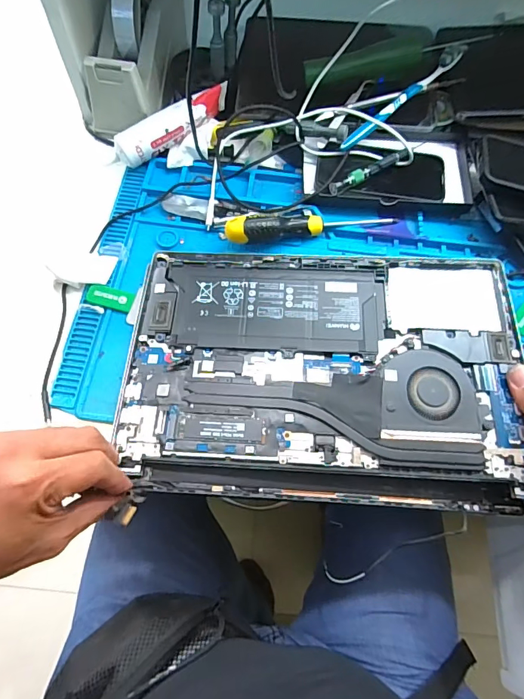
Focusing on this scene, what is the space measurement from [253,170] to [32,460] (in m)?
0.392

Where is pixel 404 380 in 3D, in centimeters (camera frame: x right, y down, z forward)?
(12.6, 2.8, 36.7)

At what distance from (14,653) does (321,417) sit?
1.044 m

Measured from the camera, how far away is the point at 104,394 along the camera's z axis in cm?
38.3

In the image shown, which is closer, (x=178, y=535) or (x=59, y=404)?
(x=59, y=404)

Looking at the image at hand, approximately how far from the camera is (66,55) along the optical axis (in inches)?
17.97

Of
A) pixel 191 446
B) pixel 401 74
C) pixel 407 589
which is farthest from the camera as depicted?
pixel 401 74

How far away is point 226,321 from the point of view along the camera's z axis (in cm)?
39.9

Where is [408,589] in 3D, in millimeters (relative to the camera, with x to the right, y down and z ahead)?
(161, 264, 457)

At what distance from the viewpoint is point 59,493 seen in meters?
0.261

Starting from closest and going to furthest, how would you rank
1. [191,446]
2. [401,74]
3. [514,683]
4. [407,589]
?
[191,446], [514,683], [407,589], [401,74]

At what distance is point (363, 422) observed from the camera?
1.151 ft

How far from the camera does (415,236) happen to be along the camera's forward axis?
478 millimetres

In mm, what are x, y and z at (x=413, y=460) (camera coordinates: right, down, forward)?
(125, 92, 342)

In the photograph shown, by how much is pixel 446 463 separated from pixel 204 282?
0.903 feet

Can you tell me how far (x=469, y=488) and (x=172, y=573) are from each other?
1.214ft

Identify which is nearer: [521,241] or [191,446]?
[191,446]

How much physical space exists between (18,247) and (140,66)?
158.4 centimetres

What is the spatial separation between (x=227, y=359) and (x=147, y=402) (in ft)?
0.264

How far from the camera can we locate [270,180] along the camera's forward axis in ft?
1.659

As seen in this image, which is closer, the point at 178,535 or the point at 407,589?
the point at 407,589

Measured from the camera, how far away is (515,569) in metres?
0.405

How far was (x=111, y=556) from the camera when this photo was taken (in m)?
0.526
